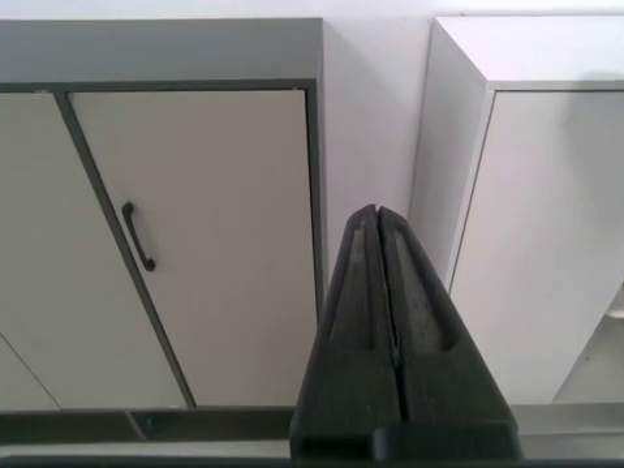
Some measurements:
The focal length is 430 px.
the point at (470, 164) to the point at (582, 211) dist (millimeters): 145
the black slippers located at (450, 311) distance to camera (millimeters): Not in view.
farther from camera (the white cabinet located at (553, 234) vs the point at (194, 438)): point at (194, 438)
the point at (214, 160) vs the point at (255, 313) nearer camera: point at (214, 160)
